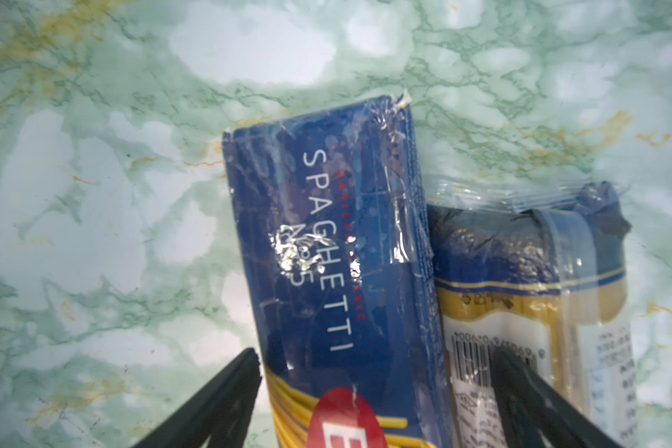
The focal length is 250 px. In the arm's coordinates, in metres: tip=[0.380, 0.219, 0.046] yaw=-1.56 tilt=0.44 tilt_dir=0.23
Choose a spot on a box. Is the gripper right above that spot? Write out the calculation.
Box: at (334, 252)
Going straight down, the gripper lands at: (371, 360)
Gap right in the picture ≈ -0.013 m
Gap up in the picture ≈ 0.038 m
Picture right, in the arm's axes = (cos(yaw), sin(yaw)) = (cos(-1.56), sin(-1.56)) = (0.011, -1.000)
Picture up, in the arm's axes = (-sin(yaw), cos(yaw)) = (1.000, 0.011)
Move = gap right × picture right + gap up × picture up = -0.013 × (0.011, -1.000) + 0.038 × (1.000, 0.011) = (0.038, 0.013) m
Target = tip + move = (0.380, 0.219) + (0.038, 0.013) = (0.418, 0.232) m
Length of the move = √(0.038² + 0.013²) = 0.040 m
Lined up (within 0.02 m)? 0.040 ≥ 0.02, so no
